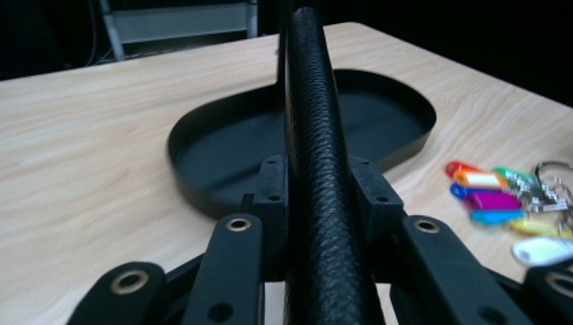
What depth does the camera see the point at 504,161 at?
It's about 316 millimeters away.

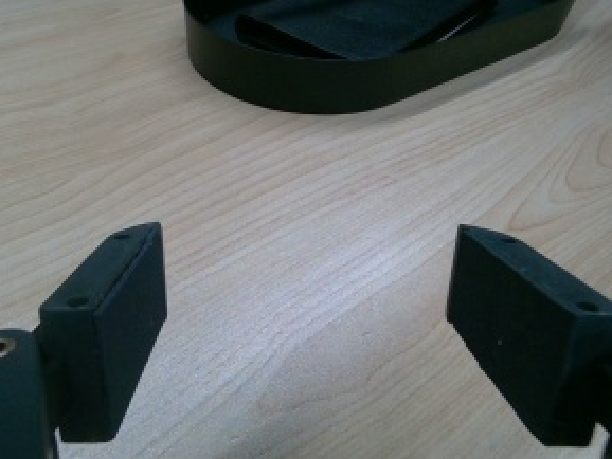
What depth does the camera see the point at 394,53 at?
It's about 252 millimeters away.

